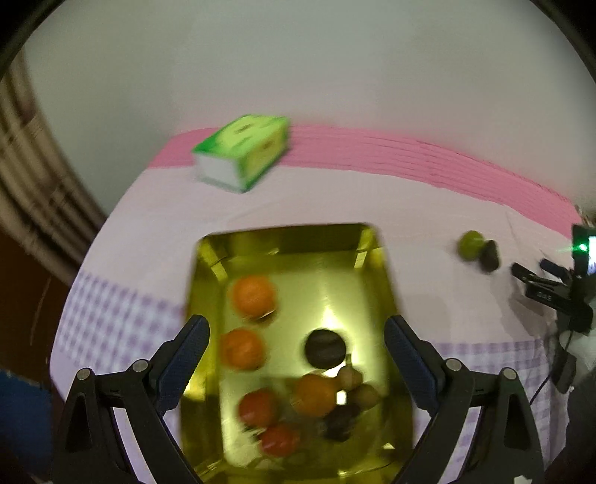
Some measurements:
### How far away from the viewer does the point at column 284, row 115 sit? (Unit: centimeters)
41.1 cm

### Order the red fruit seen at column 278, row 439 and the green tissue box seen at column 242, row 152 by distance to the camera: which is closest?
the red fruit

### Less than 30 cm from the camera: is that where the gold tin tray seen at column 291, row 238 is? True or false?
true

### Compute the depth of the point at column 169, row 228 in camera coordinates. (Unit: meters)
0.287 m

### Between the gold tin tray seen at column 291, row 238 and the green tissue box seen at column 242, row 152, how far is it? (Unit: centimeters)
14.0 cm

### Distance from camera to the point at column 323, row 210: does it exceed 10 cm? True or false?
true

